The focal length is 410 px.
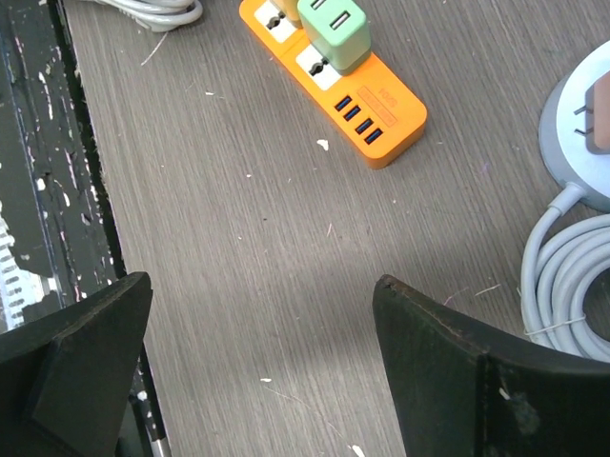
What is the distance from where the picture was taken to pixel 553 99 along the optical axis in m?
0.272

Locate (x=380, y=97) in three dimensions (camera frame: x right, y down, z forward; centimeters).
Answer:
(4.9, -8.6, 27.8)

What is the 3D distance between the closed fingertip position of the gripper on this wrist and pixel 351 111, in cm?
17.5

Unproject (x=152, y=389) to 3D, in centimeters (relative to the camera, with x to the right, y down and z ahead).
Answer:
(-12.7, 13.5, 33.2)

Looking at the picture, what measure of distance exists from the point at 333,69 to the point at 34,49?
30.0cm

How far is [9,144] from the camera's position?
0.369 metres

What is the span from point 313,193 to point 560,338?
17.8 centimetres

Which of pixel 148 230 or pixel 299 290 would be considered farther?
pixel 148 230

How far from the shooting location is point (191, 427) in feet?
1.053

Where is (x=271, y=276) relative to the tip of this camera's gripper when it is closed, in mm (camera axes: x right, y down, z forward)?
(-10, 17, 168)

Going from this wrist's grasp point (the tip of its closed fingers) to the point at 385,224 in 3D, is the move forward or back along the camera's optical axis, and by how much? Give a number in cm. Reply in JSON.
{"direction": "forward", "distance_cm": 15.5}

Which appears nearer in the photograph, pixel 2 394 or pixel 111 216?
pixel 2 394

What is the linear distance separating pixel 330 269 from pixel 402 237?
0.186ft

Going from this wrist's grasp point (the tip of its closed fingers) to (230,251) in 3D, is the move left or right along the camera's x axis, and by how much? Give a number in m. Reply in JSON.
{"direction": "left", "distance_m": 0.043}

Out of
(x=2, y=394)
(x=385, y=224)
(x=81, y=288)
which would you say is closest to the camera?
(x=2, y=394)

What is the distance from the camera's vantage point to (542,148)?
0.280 metres

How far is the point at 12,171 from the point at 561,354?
0.440 meters

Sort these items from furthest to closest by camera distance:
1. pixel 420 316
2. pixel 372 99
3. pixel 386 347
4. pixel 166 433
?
pixel 166 433, pixel 372 99, pixel 386 347, pixel 420 316

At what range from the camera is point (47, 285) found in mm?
352

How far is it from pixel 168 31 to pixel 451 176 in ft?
0.862

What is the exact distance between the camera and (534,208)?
0.286 m

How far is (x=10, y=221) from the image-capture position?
0.364 meters

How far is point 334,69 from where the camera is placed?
28.4 cm

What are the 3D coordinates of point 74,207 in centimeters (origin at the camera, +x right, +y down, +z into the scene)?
(-20.8, -1.9, 35.4)

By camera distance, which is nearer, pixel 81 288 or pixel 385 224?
pixel 385 224

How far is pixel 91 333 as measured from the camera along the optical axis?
0.096 meters
